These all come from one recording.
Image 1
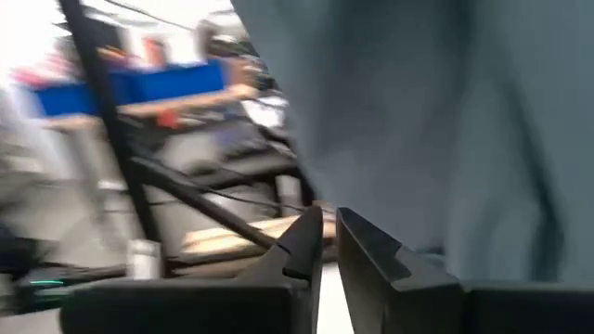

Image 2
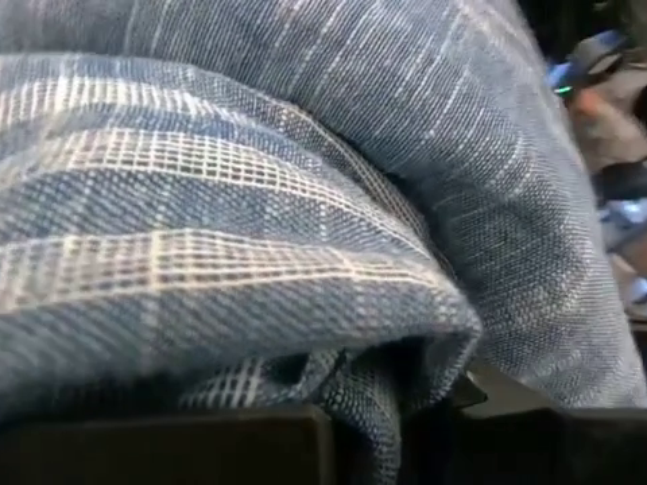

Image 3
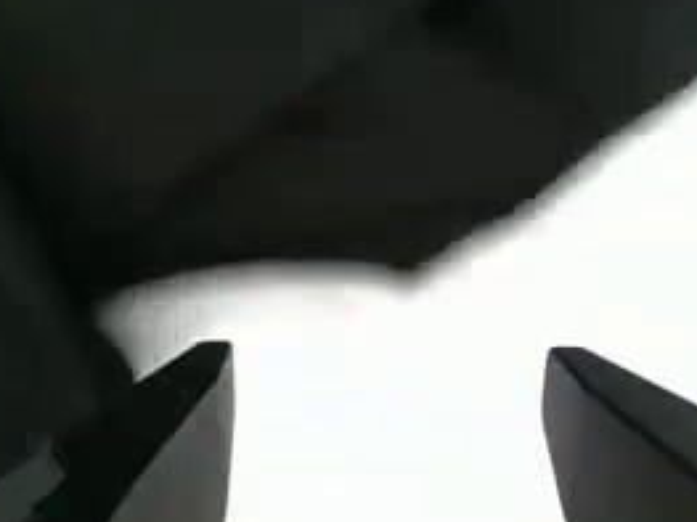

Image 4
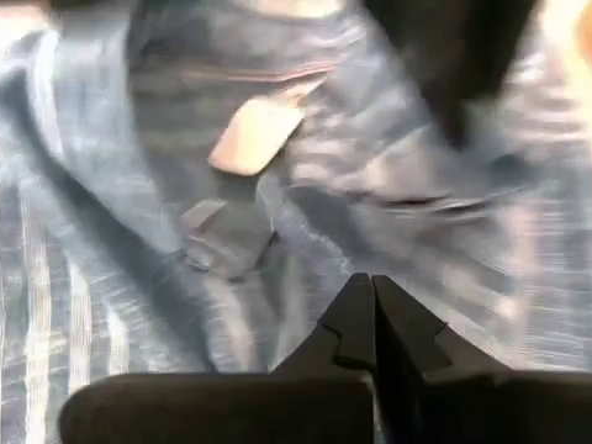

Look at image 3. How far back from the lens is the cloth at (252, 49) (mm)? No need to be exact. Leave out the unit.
183

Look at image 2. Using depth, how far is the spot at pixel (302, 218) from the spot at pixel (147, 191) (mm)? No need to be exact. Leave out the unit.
22

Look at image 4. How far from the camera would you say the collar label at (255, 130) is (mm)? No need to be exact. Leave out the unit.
216

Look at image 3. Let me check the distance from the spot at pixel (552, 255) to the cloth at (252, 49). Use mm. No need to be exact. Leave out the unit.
80

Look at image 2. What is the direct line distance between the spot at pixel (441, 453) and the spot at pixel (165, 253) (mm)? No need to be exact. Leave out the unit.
49

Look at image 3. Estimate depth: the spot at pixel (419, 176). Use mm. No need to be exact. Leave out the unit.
188

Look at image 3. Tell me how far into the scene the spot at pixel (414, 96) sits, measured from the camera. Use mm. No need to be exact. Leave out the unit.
184

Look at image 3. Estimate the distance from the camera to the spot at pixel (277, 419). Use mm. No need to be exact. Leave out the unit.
206

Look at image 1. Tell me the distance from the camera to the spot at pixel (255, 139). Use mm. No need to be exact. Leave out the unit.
1016

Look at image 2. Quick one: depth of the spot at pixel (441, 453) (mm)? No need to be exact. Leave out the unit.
64

